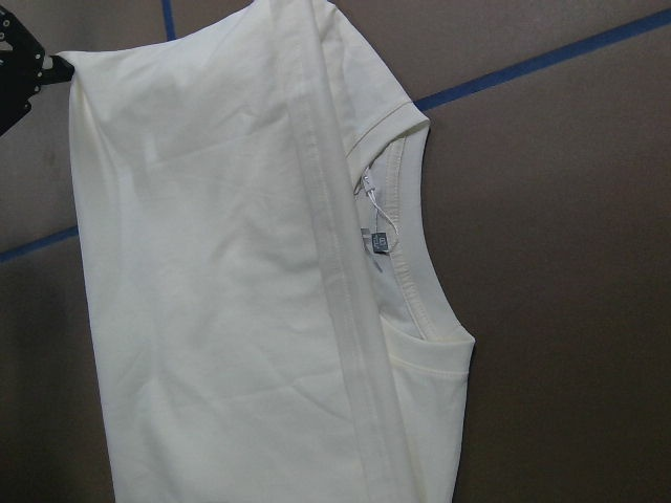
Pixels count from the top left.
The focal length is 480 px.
The estimated depth of the spot at (238, 283) from the camera is 41 cm.
Of the spot at (377, 38) and the spot at (148, 247), the more remote from the camera is the spot at (148, 247).
The distance from the camera to the spot at (398, 188) is 37 cm.
The spot at (247, 342) sits 40 cm from the camera.
In this image, the depth of the spot at (230, 443) is roughly 39 cm.
